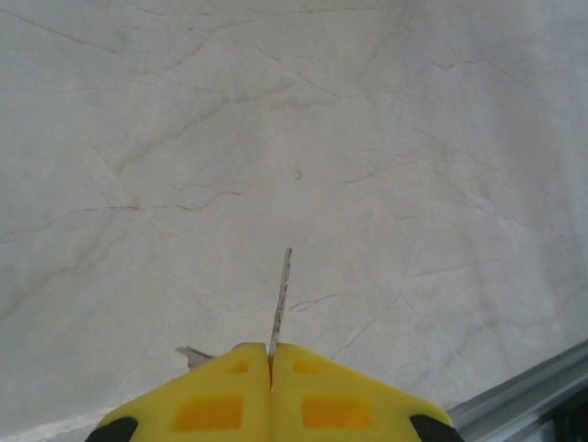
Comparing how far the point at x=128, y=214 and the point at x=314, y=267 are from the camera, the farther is the point at x=314, y=267.
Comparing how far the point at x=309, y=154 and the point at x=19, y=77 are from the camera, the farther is the point at x=309, y=154.
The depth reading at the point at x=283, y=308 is 9.0 in.
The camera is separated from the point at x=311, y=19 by 9.5 in.
